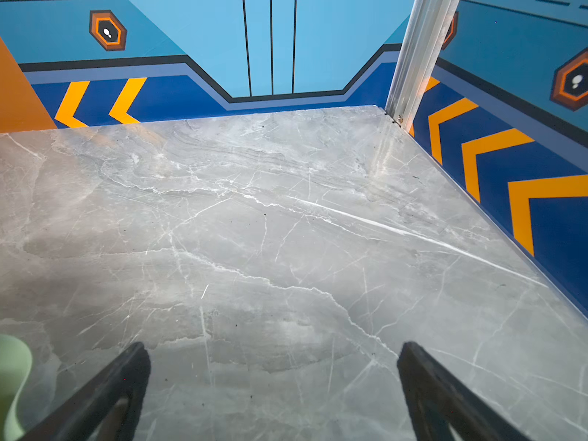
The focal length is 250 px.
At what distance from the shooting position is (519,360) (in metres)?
0.180

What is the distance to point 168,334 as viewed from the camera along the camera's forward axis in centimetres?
17.4

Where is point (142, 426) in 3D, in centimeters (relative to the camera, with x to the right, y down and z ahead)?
(-8.9, 11.2, 14.1)

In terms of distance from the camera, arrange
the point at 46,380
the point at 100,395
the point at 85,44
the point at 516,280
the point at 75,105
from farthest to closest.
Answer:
the point at 75,105
the point at 85,44
the point at 516,280
the point at 46,380
the point at 100,395

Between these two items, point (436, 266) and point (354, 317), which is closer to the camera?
point (354, 317)

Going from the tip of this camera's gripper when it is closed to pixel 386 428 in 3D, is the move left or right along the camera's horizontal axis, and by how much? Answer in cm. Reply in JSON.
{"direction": "right", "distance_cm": 6.1}

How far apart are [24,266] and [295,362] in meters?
0.244

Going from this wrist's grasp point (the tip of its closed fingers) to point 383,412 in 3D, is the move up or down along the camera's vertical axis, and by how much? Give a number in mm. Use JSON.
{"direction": "down", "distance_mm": 59}

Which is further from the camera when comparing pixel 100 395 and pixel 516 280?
pixel 516 280

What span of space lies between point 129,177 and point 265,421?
279mm

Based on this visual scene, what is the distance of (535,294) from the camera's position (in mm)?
214

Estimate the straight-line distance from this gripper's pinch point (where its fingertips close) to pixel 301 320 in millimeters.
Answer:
96

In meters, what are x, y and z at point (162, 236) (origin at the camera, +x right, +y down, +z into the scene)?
(-0.127, 0.014, 0.231)

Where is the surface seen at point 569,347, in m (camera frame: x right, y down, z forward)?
(0.189, 0.082, 0.188)

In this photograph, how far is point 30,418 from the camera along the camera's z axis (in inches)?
5.48

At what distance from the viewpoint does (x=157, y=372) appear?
0.159 m

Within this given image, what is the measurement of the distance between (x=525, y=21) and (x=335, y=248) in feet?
1.010

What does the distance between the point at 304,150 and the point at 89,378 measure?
0.983 feet

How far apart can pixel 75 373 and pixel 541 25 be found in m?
0.494

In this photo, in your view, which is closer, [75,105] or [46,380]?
[46,380]

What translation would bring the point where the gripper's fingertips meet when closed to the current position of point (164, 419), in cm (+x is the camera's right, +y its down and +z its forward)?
(-6.9, 6.2, 4.8)

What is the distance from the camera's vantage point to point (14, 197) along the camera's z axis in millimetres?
254

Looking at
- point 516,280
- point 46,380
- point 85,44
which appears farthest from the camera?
point 85,44

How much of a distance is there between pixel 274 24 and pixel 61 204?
1.155 feet

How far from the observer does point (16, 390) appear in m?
0.096

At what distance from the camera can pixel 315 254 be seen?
0.743 ft

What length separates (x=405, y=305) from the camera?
0.200 meters
